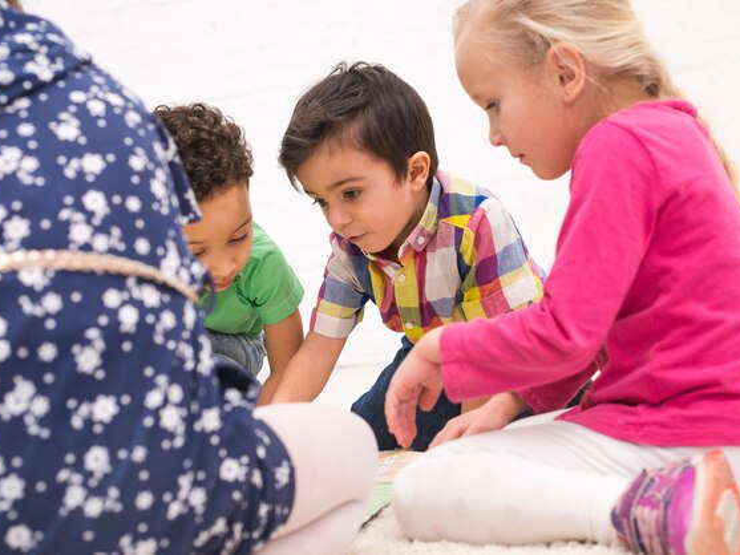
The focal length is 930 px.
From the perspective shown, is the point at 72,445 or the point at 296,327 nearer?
the point at 72,445

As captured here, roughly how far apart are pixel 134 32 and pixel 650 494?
2.55m

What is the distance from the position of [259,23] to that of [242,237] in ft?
5.56

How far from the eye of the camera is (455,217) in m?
1.39

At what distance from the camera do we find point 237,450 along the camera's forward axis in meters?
0.71

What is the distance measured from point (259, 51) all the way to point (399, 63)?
17.4 inches

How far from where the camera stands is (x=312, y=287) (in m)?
2.94

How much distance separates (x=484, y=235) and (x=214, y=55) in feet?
5.90

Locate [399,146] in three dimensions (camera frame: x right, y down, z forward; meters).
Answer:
(0.04, -0.20, 1.39)

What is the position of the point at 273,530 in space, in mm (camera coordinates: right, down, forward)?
(-81, 211, 770)

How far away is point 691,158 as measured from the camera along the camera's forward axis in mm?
884

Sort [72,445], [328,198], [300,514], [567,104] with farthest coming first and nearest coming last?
[328,198], [567,104], [300,514], [72,445]

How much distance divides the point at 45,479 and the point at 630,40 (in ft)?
2.34

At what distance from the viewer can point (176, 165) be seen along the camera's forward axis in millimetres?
785

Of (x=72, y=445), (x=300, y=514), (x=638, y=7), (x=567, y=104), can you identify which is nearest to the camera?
(x=72, y=445)

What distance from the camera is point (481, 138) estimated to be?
2.87m

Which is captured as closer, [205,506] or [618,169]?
[205,506]

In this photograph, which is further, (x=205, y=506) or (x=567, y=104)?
(x=567, y=104)

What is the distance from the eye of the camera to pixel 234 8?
2.90 meters

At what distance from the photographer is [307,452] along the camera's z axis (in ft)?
2.62

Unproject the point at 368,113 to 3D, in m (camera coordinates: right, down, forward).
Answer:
(0.00, -0.24, 1.37)

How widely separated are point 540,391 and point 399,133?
485 millimetres

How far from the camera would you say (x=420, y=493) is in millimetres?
935
